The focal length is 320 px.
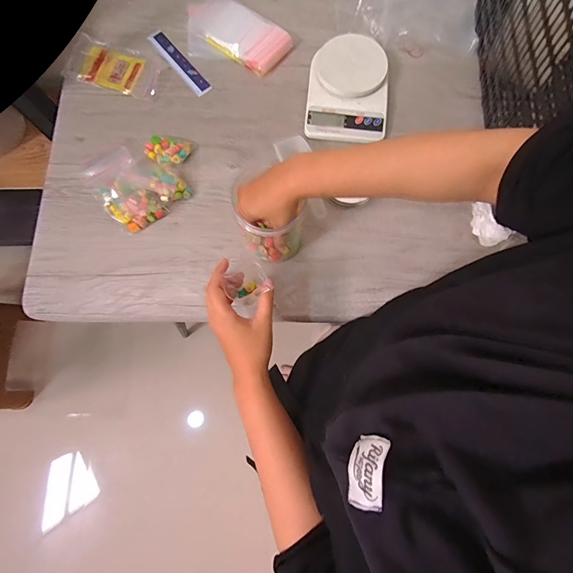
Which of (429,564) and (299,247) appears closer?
(429,564)

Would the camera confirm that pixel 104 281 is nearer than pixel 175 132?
Yes

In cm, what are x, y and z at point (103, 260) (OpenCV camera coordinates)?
(-27.2, -3.9, 48.2)

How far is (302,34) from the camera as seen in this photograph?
1.943 feet

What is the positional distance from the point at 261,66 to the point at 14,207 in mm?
1361

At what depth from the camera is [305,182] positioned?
0.33 meters

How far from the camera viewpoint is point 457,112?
1.856 feet

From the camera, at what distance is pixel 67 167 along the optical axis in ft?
1.74

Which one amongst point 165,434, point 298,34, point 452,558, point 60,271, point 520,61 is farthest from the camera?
point 165,434

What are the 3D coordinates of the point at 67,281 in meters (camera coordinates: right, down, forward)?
(-0.325, -0.008, 0.482)

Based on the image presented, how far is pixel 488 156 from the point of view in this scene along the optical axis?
26.7cm

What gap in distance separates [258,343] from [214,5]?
62.1cm

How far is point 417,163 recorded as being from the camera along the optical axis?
11.39 inches

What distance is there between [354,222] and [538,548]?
0.44 metres

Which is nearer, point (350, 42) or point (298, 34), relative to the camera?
point (350, 42)

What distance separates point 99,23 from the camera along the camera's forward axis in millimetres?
586

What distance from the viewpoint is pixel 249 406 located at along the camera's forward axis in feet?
1.12

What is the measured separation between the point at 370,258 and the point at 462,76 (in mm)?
388

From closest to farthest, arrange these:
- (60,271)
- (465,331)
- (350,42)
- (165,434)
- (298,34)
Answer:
(465,331)
(60,271)
(350,42)
(298,34)
(165,434)

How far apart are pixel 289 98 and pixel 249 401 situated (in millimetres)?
494

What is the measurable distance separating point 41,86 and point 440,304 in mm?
708

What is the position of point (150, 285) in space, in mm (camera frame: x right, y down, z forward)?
(-199, -1, 475)

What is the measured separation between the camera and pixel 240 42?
1.828 ft
